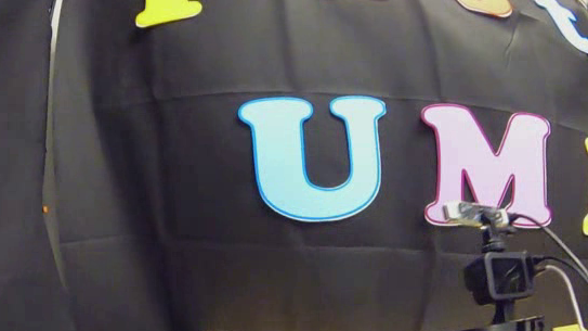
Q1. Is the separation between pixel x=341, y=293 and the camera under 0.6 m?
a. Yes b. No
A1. b

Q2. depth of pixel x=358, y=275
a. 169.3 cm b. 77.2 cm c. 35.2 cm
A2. b

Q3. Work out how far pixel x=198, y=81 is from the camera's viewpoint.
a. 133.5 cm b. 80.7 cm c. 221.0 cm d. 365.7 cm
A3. b

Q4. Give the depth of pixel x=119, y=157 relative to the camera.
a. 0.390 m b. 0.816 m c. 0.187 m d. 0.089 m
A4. b

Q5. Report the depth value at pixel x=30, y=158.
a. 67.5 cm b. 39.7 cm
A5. a

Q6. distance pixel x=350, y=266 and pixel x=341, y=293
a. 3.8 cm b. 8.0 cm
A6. b

